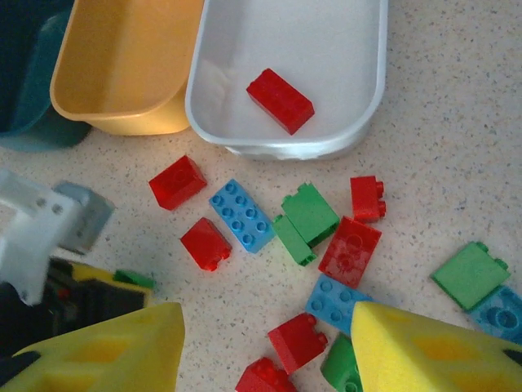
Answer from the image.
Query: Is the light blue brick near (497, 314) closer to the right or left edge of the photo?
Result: Right
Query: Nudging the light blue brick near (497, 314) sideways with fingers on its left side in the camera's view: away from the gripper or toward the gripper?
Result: Away from the gripper
